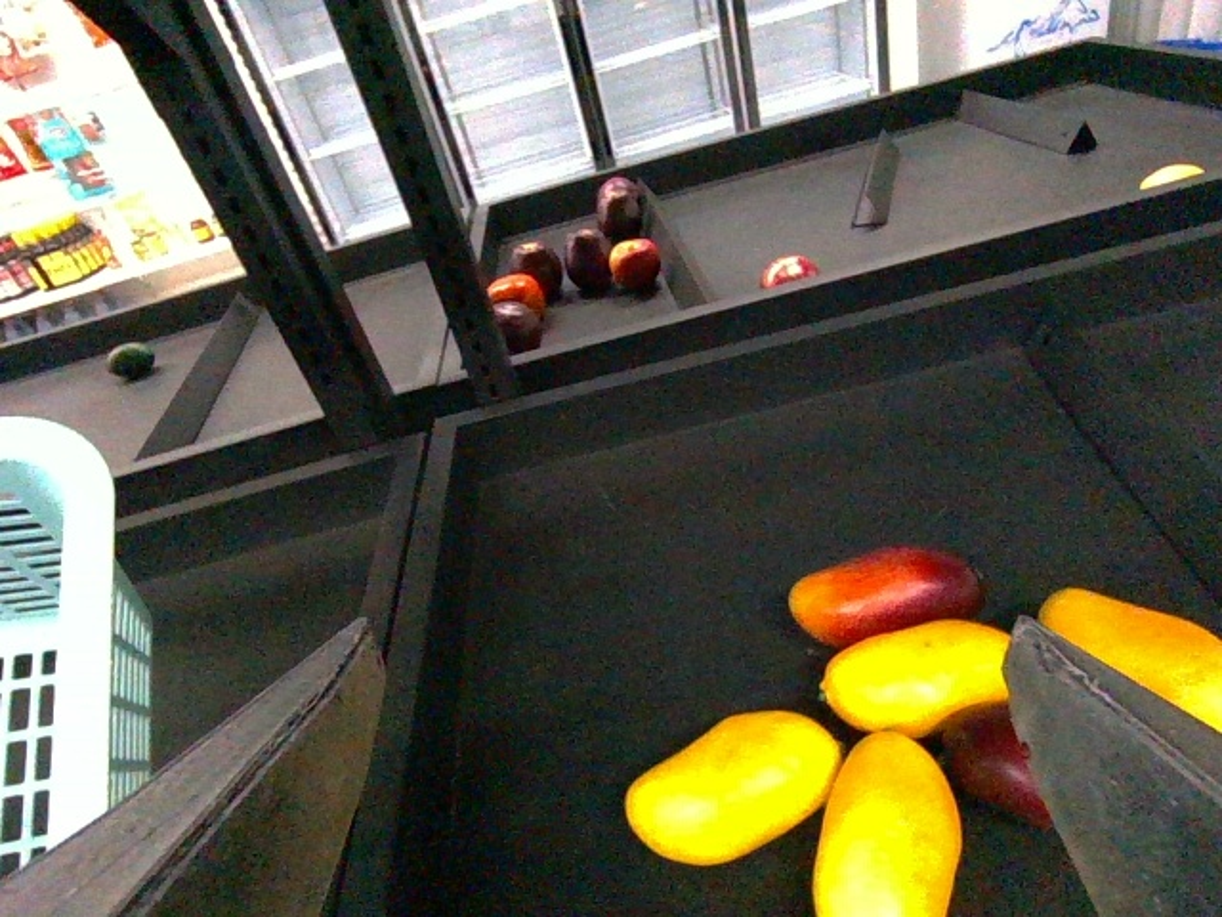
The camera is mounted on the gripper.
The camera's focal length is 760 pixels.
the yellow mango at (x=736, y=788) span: 11.9 cm
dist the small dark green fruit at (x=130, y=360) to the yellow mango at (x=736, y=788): 143.8 cm
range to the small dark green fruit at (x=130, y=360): 141.0 cm
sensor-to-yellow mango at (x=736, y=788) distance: 41.5 cm
